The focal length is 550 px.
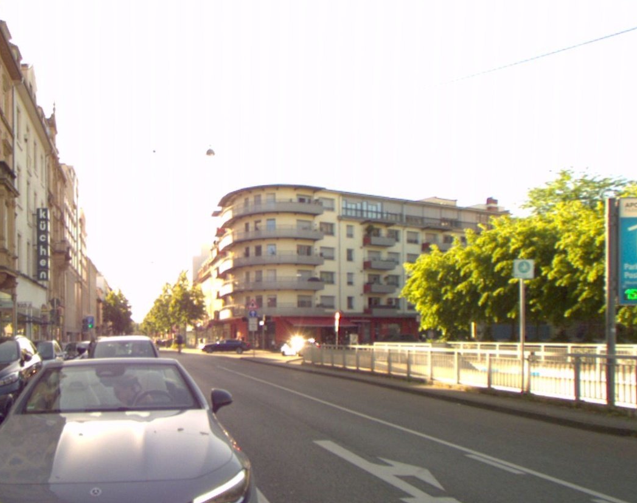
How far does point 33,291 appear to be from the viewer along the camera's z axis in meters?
32.1

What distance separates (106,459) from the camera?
307 cm

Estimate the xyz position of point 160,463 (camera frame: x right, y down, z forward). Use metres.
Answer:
(-0.92, 1.27, 3.12)

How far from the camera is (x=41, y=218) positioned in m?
33.0

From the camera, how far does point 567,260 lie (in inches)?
1187

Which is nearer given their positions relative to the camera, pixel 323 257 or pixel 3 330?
pixel 3 330

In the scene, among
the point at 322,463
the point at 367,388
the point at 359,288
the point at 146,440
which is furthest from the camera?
the point at 359,288

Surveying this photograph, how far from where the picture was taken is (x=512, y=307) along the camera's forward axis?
33581 millimetres

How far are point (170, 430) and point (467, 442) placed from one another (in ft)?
21.8

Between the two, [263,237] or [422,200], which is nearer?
[263,237]

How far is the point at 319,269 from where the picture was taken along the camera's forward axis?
66544 mm

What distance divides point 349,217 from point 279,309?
48.3ft

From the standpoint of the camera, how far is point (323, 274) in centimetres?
6737

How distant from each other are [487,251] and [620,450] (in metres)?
25.1

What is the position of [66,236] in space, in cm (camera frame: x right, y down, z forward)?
(-2350, -198, 4922)

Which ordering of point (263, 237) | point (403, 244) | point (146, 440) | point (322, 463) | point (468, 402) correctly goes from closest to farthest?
point (146, 440) < point (322, 463) < point (468, 402) < point (263, 237) < point (403, 244)

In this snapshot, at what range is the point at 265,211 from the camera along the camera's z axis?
206ft

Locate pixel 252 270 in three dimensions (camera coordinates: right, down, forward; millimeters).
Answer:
(-7546, 1989, 63554)

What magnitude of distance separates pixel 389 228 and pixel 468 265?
131 feet

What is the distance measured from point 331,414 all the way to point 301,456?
178 inches

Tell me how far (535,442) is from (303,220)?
56.8 metres

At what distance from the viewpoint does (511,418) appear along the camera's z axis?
42.1 feet

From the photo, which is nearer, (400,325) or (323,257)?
(323,257)
